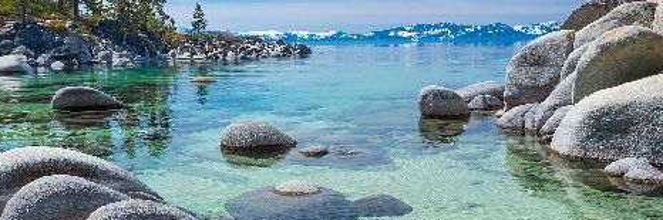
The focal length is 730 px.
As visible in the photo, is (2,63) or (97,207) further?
(2,63)

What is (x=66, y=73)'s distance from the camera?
58.8 m

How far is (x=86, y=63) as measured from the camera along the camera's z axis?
76680 millimetres

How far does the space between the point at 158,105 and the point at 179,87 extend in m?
12.6

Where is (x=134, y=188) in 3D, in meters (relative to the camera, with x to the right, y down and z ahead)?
(-2.94, 1.17, 10.79)

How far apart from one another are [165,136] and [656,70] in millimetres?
13310

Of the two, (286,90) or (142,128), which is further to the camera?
(286,90)

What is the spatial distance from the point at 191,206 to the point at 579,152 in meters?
8.78

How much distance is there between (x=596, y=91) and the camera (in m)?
17.6

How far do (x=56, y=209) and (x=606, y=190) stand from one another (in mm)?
9333

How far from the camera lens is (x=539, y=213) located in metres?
11.7

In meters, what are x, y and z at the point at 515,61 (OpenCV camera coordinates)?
(6.36, -1.67, 25.09)

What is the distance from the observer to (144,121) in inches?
987

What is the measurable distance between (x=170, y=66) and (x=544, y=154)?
63708 millimetres

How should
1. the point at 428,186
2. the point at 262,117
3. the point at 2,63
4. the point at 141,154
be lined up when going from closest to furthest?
1. the point at 428,186
2. the point at 141,154
3. the point at 262,117
4. the point at 2,63

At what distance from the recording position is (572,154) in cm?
1625

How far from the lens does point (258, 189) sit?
1343cm

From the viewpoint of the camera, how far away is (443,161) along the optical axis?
16773 millimetres

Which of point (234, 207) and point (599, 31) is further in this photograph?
point (599, 31)

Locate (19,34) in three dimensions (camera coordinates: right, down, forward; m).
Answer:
(-32.92, -7.95, 76.29)

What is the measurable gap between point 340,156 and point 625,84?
667 centimetres

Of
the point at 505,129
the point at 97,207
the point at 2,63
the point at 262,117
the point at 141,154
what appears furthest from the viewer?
the point at 2,63

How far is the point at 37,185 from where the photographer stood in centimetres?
930
